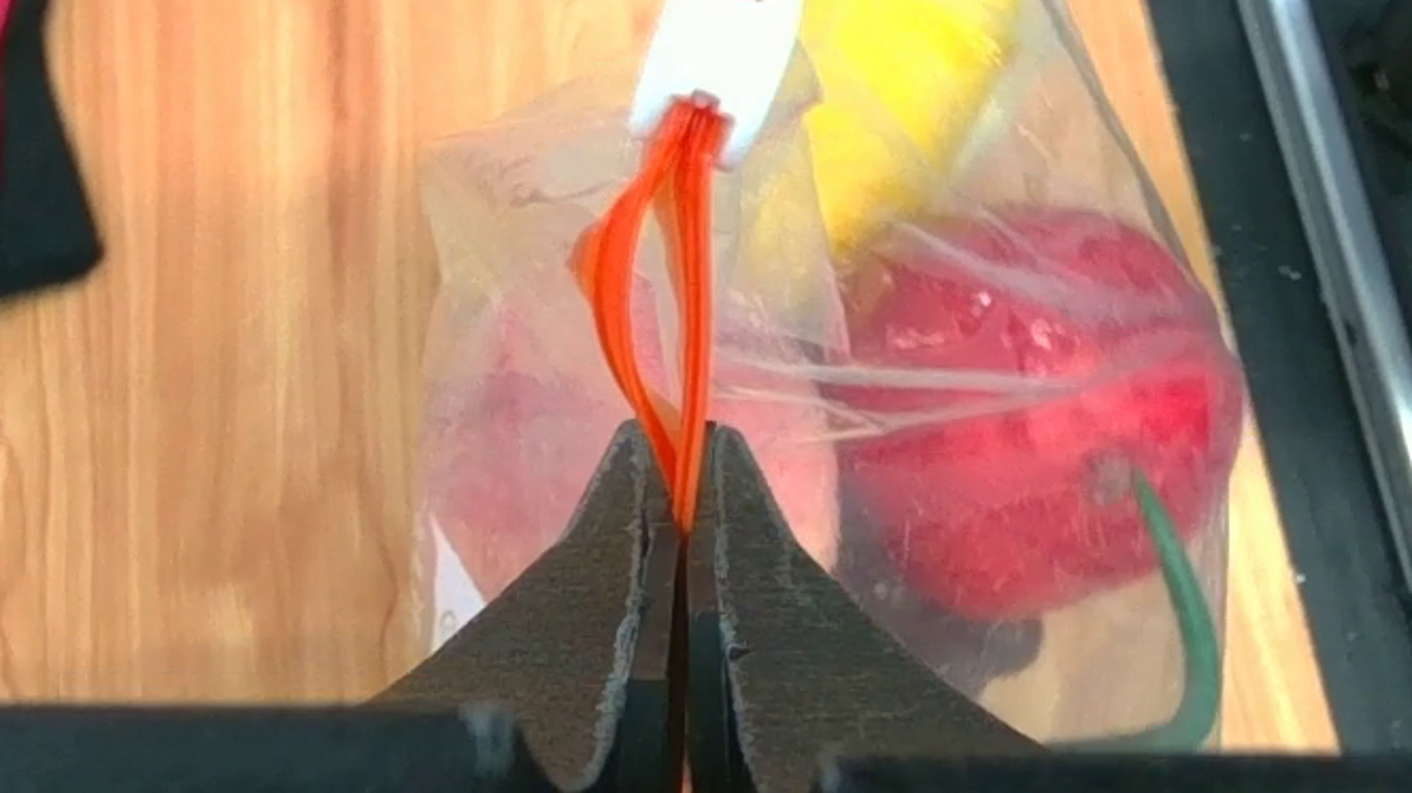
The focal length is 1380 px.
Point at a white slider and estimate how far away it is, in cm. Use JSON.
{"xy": [719, 58], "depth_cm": 10.4}
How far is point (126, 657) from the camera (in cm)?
38.3
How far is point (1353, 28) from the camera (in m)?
0.417
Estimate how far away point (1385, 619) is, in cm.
38.5
